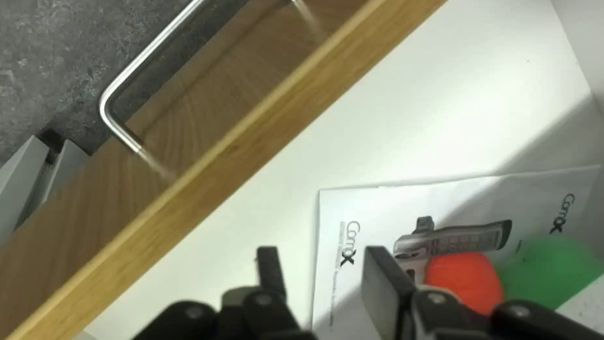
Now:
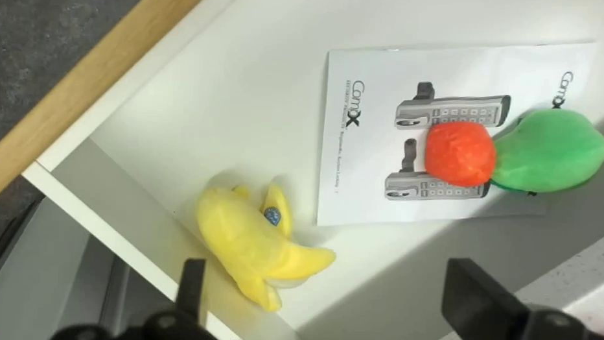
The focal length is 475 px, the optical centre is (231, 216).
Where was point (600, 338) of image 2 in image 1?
on the gripper
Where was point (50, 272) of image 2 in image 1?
out of view
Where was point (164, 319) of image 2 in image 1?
on the gripper
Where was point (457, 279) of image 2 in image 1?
on the gripper
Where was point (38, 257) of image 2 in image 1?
out of view
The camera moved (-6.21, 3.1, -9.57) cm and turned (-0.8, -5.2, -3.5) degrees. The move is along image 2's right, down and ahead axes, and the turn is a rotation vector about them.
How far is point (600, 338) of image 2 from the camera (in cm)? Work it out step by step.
Match in image 1: it moves with the camera, so can't triangulate
Depth by eye ~ 11.8 cm
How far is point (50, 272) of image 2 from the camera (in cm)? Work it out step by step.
Match in image 1: out of view, so can't triangulate
Depth by eye ~ 54.7 cm
